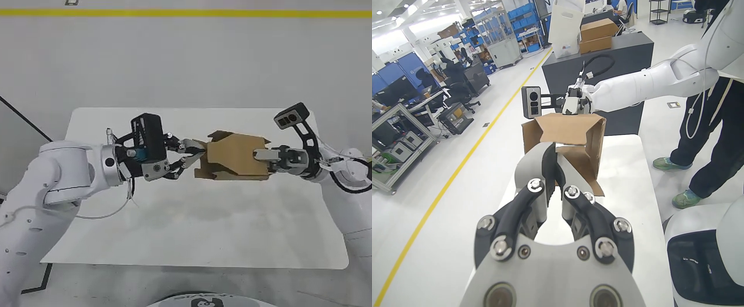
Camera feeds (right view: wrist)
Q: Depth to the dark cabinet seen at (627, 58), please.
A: 85.8 cm
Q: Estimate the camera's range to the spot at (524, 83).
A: 345.1 cm
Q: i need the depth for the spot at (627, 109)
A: 114.7 cm
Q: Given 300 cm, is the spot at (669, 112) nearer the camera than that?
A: Yep
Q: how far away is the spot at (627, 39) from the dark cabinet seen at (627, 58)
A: 20.7 cm
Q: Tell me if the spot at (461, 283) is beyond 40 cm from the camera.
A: Yep
